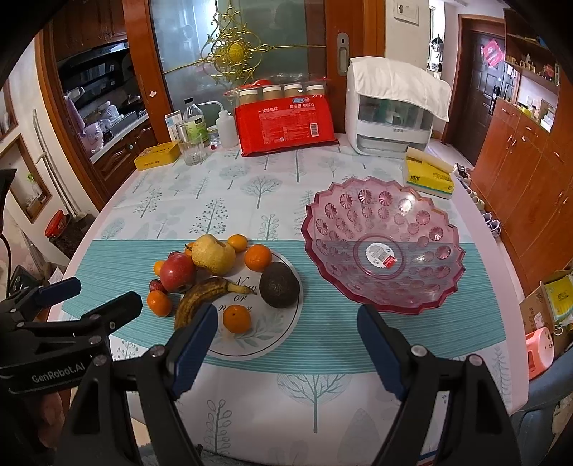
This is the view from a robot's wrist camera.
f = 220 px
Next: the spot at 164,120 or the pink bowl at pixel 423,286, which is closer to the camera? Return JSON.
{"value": "pink bowl at pixel 423,286"}
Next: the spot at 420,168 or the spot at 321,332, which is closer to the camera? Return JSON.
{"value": "spot at 321,332"}
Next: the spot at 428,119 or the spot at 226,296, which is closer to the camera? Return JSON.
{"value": "spot at 226,296"}
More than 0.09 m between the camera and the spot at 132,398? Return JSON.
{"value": true}
